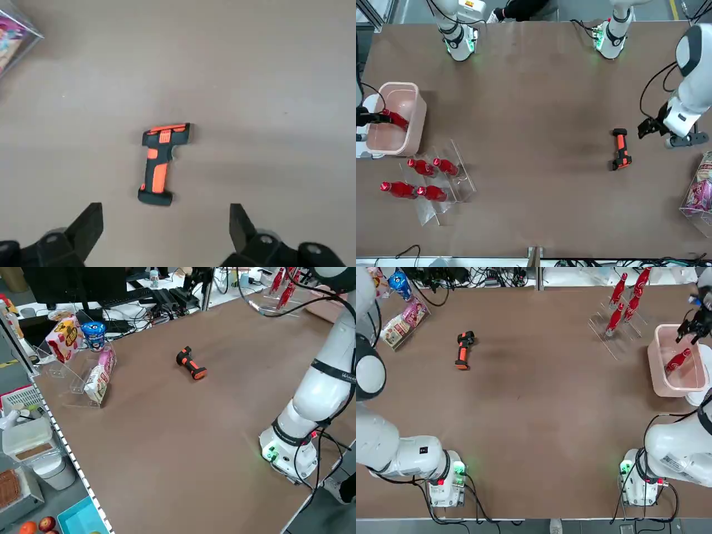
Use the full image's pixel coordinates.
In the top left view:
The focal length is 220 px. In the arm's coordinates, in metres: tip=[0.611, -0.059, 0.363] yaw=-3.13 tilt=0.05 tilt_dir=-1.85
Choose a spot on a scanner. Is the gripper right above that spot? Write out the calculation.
Scanner: at (161, 163)
Spot straight below the gripper: (176, 146)
Gap right in the picture ≈ -0.030 m
Gap up in the picture ≈ -0.032 m
Picture right, in the arm's axes = (cos(yaw), sin(yaw)) = (cos(-3.13), sin(-3.13)) = (-1.000, -0.012)
Picture up, in the arm's axes = (-sin(yaw), cos(yaw)) = (0.012, -1.000)
Move = gap right * picture right + gap up * picture up = -0.030 * (-1.000, -0.012) + (-0.032) * (0.012, -1.000) = (0.030, 0.032) m
New position = tip + move = (0.611, -0.059) + (0.030, 0.032) = (0.641, -0.027) m
Distance to move = sqrt(0.030^2 + 0.032^2) = 0.044 m
Lined up (within 0.02 m)? 0.044 >= 0.02, so no
